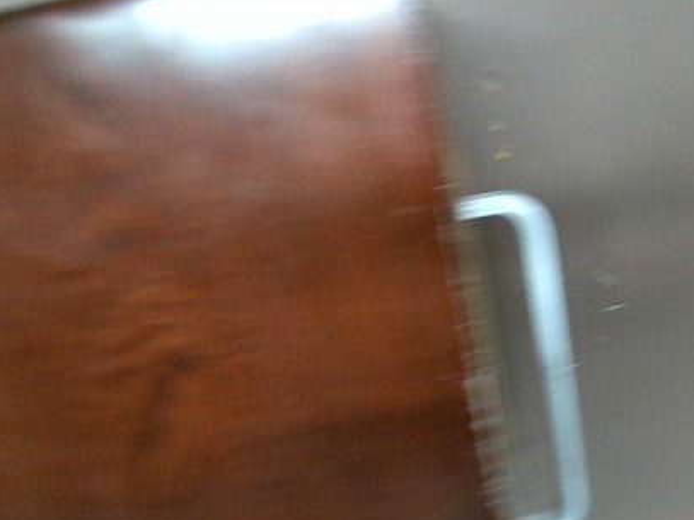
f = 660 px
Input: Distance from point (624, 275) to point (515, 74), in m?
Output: 0.145 meters
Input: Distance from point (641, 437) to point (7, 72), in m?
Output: 0.426 meters
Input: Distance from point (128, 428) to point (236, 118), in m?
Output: 0.117 meters
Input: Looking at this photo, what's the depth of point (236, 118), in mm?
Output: 209 millimeters
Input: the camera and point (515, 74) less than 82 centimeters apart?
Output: Yes
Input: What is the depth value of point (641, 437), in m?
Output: 0.442 meters
